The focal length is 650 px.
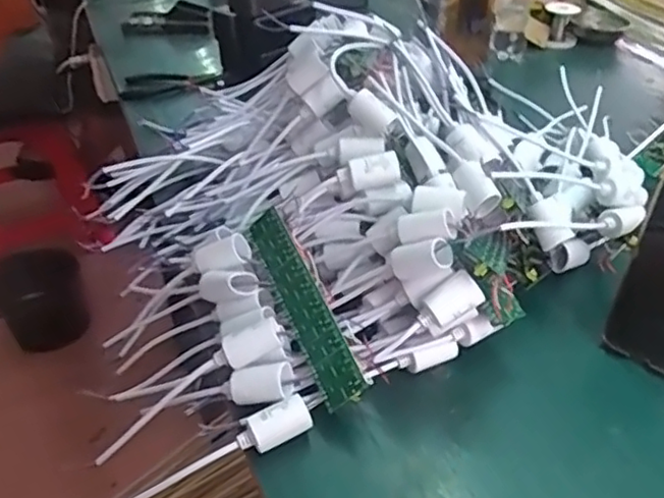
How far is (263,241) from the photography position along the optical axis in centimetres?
60.8

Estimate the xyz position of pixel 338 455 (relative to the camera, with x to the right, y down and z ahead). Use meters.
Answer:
(0.006, 0.159, 0.502)

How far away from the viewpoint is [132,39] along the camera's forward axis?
1.31m

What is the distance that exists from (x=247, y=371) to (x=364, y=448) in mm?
109

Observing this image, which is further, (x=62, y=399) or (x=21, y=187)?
(x=21, y=187)

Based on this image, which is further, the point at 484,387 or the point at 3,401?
the point at 3,401

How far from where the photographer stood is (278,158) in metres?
0.69

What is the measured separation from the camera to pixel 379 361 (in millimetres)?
527

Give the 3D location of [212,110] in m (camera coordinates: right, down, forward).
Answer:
(-0.139, -0.162, 0.778)

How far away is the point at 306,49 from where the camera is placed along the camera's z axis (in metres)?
0.68

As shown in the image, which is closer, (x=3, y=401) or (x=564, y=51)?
(x=564, y=51)

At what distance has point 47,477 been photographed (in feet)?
5.15

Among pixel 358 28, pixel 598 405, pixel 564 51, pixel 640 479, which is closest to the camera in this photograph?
pixel 640 479

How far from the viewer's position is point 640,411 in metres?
0.51

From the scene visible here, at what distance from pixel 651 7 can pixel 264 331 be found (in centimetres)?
121.2

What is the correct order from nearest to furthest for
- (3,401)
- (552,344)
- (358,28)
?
(552,344) < (358,28) < (3,401)

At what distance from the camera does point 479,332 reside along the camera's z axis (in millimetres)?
537

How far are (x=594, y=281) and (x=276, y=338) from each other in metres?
0.33

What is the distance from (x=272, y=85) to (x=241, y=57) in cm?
39.2

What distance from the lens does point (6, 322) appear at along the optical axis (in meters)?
1.65

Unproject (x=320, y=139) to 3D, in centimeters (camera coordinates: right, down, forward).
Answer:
(-1.1, -11.2, 66.3)

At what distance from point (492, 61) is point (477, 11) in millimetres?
105

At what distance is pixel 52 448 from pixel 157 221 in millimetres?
1091
